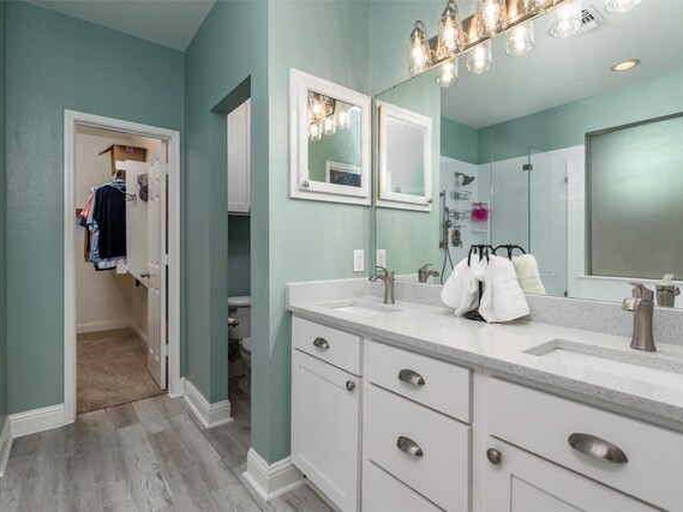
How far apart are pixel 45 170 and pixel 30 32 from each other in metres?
0.89

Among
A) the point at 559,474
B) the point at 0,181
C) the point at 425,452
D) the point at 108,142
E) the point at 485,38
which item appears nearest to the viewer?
the point at 559,474

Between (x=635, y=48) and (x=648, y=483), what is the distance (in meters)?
1.28

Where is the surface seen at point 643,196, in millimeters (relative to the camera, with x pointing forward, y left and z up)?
(1176, -968, 192)

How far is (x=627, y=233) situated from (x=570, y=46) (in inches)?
28.7

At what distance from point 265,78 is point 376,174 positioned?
80cm

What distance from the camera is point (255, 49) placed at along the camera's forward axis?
1.82m

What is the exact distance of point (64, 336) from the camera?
2.40 meters

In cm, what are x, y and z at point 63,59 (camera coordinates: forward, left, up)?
(238, 188, 133)

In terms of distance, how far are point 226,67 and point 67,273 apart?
1.73m

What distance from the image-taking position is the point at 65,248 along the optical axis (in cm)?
238

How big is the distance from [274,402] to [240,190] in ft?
5.87

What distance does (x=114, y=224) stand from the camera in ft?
12.1

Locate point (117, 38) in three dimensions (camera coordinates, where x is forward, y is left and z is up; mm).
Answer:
(2595, 1643, 1588)

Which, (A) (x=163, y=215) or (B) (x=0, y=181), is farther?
(A) (x=163, y=215)

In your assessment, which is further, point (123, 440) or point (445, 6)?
point (123, 440)

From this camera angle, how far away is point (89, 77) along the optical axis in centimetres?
247

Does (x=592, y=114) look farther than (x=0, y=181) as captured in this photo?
No

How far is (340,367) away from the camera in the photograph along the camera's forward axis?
1.48 m

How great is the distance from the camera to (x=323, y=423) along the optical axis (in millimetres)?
1573

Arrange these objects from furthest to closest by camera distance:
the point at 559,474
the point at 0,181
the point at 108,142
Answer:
1. the point at 108,142
2. the point at 0,181
3. the point at 559,474

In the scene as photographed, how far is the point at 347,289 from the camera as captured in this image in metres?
2.01

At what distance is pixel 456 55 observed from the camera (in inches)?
66.8
